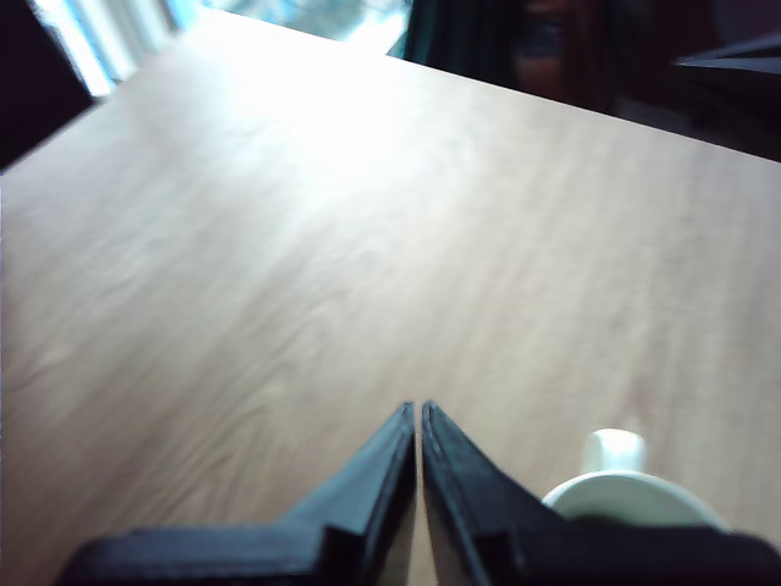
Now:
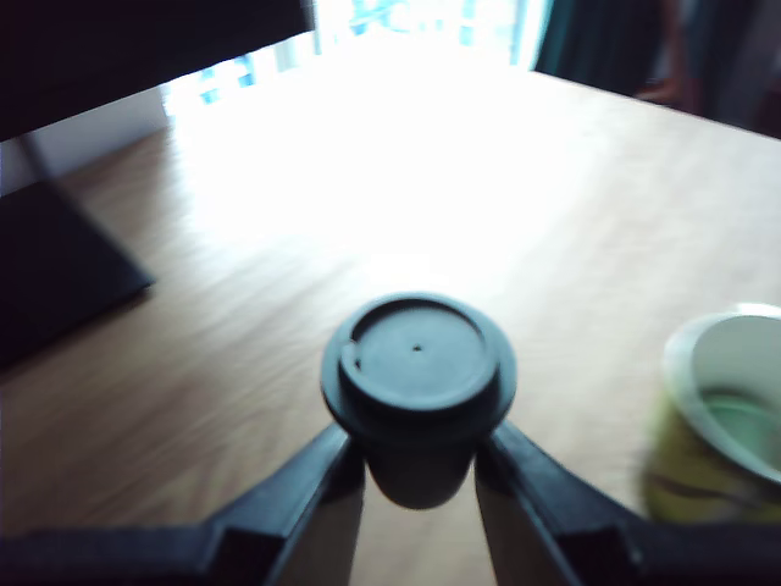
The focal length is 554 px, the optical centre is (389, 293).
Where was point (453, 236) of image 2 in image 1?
[345, 308]
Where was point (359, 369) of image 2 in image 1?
moved
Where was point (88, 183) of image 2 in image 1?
out of view
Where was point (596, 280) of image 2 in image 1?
[496, 351]
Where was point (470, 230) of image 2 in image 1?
[363, 297]
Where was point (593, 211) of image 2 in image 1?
[493, 256]
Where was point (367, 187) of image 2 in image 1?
[248, 248]
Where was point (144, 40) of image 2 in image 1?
out of view
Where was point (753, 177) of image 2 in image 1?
[659, 188]
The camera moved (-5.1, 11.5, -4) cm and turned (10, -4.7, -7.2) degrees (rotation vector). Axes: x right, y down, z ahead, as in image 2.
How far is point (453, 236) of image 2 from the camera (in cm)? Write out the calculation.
Same point in image 1: (345, 308)
Lens distortion: small
Without the rotation = (345, 308) rotated by (-10, 4.7, 7.2) degrees = (382, 403)
Disparity in y = 403 - 236 = 167 px
Pixels from centre = 403 - 293 = 110 px
Depth = (focal length * move down - pixels from centre * move ahead) / disparity = (554 * 11.5 - 110 * (-4)) / 167 = (6371 - (-440)) / 167 = 6811 / 167 = 40.8 cm
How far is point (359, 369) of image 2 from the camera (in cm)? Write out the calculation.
Same point in image 1: it moved, so can't triangulate
Depth by eye ~ 9.6 cm
